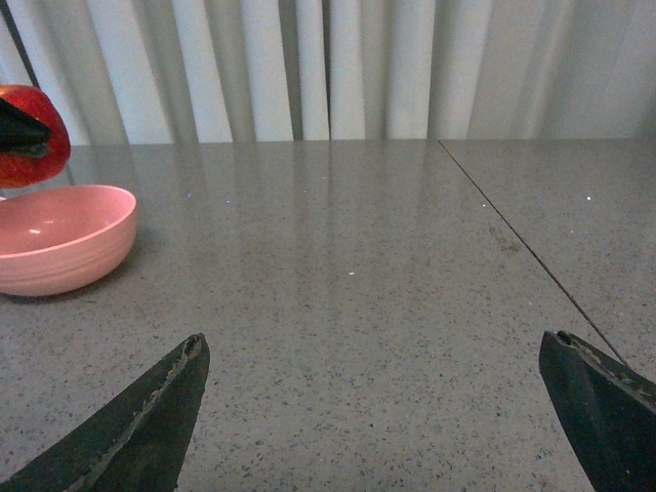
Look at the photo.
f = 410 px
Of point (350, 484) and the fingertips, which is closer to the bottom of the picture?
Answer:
point (350, 484)
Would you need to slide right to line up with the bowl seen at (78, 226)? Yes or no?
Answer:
no
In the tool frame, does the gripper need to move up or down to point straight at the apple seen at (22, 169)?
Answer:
down
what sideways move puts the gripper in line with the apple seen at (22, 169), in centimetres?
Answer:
22.2 centimetres to the left
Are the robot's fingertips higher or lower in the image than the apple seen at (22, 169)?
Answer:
lower
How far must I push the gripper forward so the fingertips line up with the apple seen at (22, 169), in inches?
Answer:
7.7 inches
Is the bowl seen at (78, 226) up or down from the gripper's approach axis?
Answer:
down
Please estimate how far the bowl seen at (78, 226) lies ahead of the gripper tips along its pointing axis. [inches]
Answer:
10.6 inches
